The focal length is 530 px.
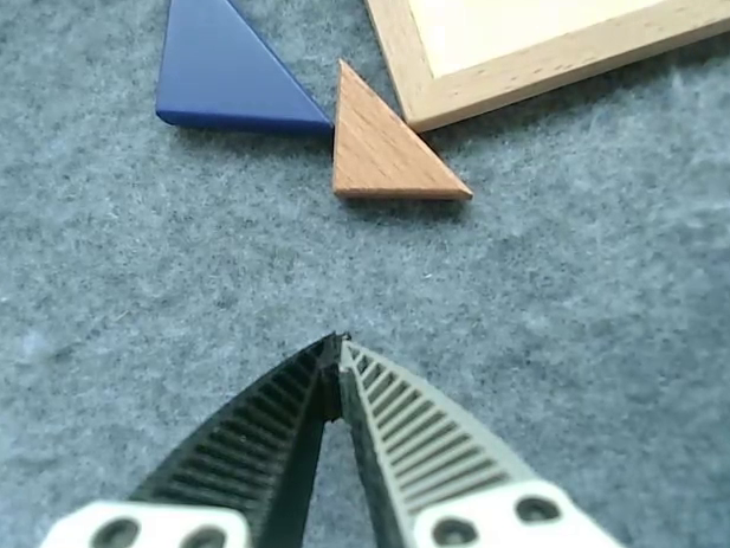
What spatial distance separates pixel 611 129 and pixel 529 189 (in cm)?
2.5

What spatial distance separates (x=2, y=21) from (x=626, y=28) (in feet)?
0.57

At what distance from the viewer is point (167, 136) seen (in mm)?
148

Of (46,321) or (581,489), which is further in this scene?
(46,321)

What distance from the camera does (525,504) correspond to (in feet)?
0.25

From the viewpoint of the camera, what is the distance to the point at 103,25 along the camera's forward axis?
154mm

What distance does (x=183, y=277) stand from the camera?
0.472 feet

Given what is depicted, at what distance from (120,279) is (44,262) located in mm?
23

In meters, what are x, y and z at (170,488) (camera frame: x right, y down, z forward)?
(-0.030, 0.033, 0.083)

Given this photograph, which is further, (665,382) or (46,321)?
(46,321)

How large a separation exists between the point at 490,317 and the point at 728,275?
5.5 cm

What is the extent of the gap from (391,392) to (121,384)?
0.08 meters

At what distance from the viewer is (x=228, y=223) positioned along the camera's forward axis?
143mm

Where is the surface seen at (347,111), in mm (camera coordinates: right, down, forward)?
(-4, -40, 132)

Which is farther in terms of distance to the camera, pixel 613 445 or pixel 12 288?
pixel 12 288

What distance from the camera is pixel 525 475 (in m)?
0.08

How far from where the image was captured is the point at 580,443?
0.13 metres

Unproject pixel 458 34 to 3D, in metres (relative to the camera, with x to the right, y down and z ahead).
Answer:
(0.024, -0.061, 0.137)

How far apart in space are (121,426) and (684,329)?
143 millimetres

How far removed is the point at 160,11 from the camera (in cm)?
15.2

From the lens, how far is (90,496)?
143 mm
